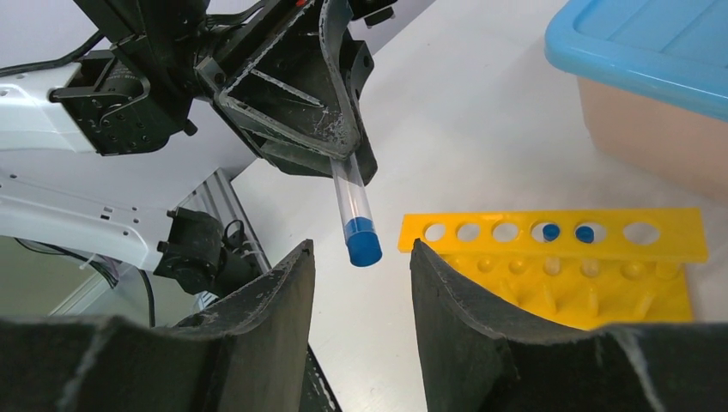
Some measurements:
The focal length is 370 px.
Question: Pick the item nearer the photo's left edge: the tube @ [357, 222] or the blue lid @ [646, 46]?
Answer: the tube

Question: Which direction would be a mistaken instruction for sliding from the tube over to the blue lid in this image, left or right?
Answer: left

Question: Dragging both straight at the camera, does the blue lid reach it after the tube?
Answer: yes

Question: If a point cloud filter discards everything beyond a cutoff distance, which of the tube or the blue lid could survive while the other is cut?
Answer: the tube

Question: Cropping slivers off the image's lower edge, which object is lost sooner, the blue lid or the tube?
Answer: the tube

